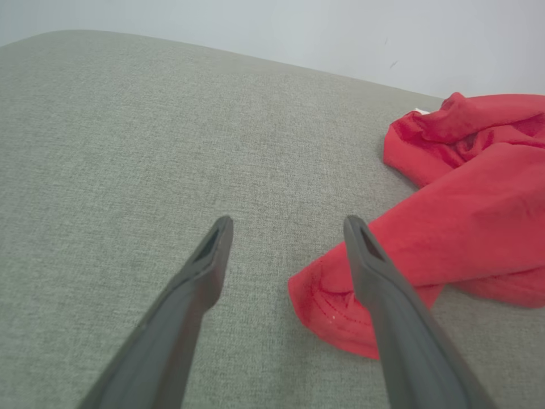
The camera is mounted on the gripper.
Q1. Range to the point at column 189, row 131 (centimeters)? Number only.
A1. 22.5

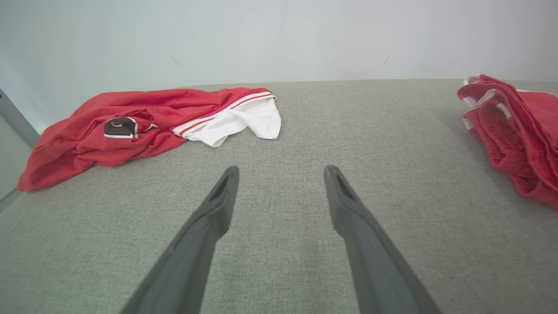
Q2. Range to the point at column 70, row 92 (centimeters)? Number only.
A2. 64.0

